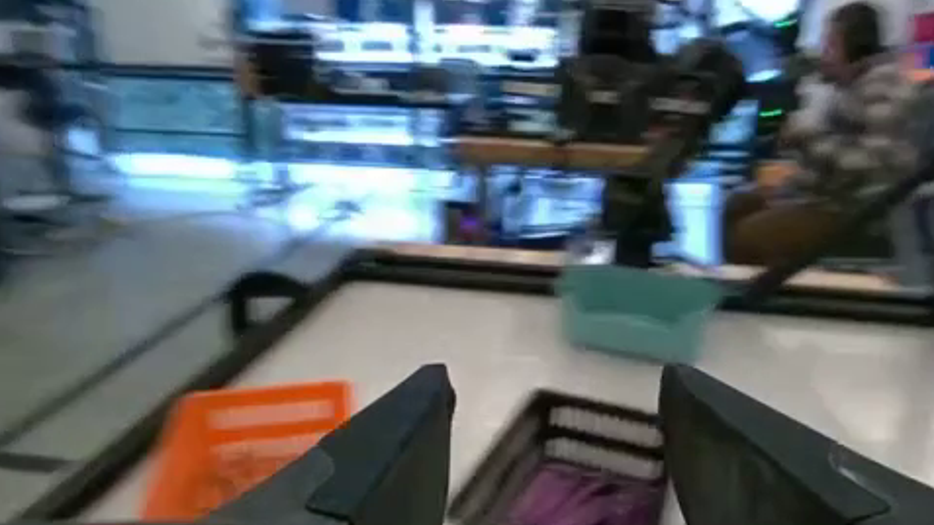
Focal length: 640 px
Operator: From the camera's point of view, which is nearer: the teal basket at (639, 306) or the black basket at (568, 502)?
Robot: The black basket, by the look of it.
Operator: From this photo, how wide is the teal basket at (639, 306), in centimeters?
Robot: About 15.0 centimeters across.
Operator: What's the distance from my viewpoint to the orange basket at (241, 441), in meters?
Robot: Maybe 0.459 meters.
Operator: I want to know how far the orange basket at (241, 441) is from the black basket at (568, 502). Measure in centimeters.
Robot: roughly 23.8 centimeters
